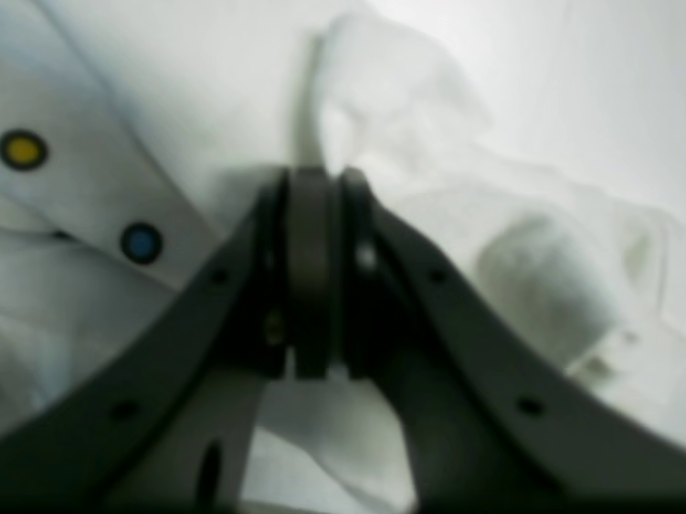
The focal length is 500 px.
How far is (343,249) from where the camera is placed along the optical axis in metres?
0.10

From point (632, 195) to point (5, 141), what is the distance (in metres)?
0.18

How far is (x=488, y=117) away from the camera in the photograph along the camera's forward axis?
0.13 metres

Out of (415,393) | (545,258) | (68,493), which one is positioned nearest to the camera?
(68,493)

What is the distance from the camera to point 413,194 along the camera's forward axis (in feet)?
0.43

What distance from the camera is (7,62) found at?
0.401ft

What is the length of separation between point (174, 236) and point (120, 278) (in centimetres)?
2.2

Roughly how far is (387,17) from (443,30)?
1.6cm

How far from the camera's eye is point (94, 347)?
0.471ft

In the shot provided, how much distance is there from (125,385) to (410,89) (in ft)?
0.30

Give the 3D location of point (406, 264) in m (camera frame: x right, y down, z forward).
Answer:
(0.011, 0.001, 0.087)

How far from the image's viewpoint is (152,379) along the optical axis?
6.3 cm

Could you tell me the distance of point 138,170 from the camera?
128 millimetres

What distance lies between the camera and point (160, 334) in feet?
0.23

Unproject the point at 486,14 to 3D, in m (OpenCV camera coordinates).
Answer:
(0.037, -0.063, 0.127)

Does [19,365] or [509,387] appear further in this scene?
[19,365]

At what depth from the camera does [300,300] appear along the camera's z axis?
0.09 m

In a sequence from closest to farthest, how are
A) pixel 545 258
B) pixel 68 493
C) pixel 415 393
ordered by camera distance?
pixel 68 493 → pixel 415 393 → pixel 545 258

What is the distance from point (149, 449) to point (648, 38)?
0.501ft

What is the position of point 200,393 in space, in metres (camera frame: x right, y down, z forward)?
(-0.019, 0.018, 0.065)

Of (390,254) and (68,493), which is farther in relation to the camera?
(390,254)

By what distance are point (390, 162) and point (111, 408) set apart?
8.9cm
